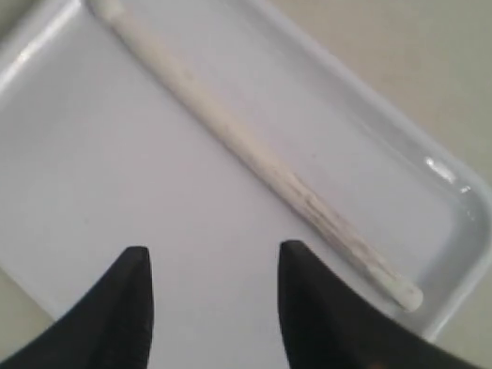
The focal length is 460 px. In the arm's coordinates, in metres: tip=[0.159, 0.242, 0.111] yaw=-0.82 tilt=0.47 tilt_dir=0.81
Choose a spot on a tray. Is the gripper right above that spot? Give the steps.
Tray: at (63, 159)
Where the gripper would land: (211, 239)
Error right in the image ≈ -0.082 m
Error up in the image ≈ 0.042 m
Image right, in the arm's axes = (cos(yaw), sin(yaw)) = (cos(-0.82), sin(-0.82)) = (0.682, -0.731)
Image up, in the arm's axes = (-sin(yaw), cos(yaw)) = (0.731, 0.682)
Move = error right × image right + error up × image up = -0.082 × (0.682, -0.731) + 0.042 × (0.731, 0.682) = (-0.025, 0.089) m
New position = tip + move = (0.159, 0.242) + (-0.025, 0.089) = (0.134, 0.331) m
Distance to move = √((-0.025)² + 0.089²) = 0.092 m
Lined up (within 0.02 m)? 0.092 ≥ 0.02, so no
